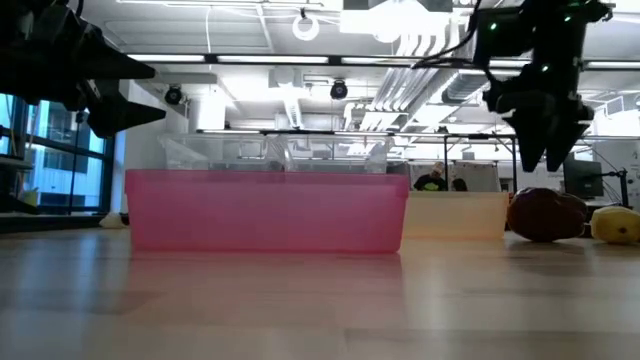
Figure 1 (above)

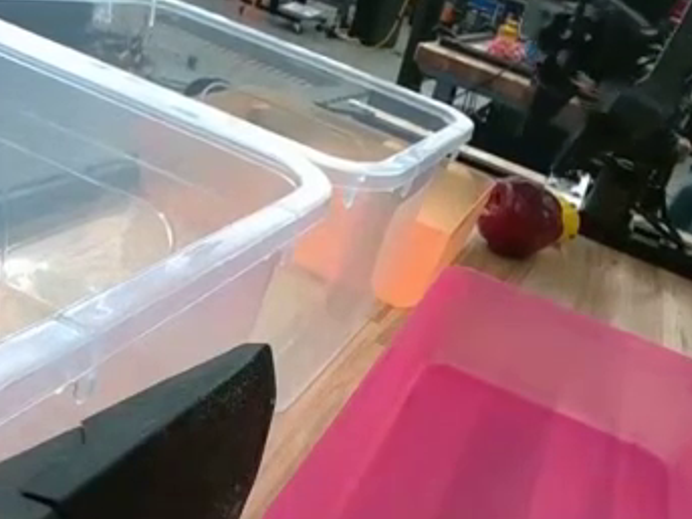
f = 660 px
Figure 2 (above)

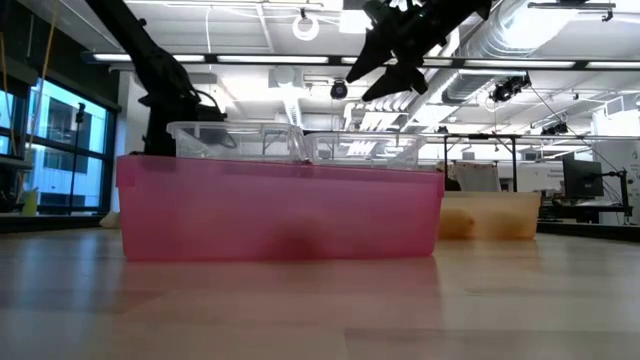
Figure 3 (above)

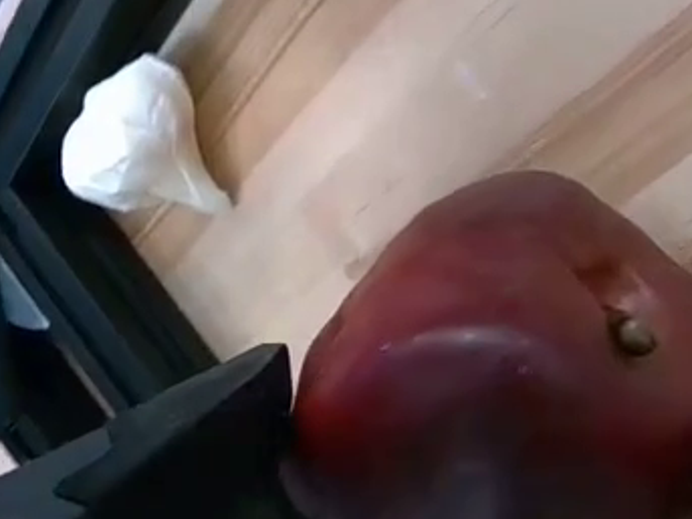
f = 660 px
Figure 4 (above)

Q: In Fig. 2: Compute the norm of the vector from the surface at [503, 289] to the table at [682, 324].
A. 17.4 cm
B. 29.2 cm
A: B
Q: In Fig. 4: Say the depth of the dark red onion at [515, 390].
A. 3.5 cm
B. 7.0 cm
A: B
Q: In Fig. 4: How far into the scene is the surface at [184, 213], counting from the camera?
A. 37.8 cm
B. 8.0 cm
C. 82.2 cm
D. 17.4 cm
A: D
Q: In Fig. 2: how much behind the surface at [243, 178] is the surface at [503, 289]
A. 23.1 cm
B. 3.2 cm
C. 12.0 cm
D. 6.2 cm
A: C
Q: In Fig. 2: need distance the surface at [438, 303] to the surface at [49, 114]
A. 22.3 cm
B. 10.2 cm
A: A
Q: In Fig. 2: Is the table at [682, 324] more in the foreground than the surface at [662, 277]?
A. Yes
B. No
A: A
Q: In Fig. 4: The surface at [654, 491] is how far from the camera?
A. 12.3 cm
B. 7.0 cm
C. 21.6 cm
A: B
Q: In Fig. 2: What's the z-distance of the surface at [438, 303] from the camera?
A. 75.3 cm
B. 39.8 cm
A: B
